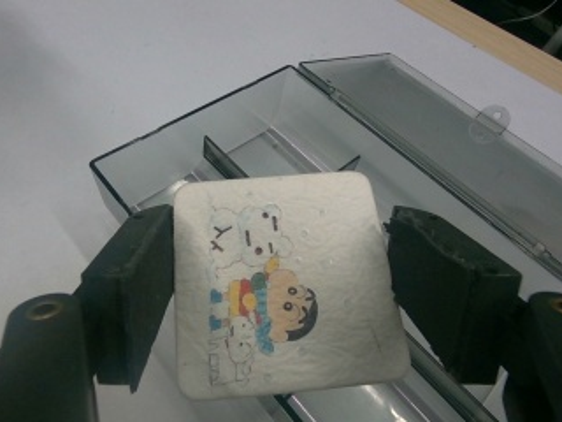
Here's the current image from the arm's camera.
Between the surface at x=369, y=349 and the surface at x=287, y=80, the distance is 170 mm.
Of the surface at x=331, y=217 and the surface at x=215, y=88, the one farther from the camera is the surface at x=215, y=88.
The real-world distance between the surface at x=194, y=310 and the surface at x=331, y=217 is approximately 39 mm.
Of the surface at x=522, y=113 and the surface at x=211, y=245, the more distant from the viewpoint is the surface at x=522, y=113.
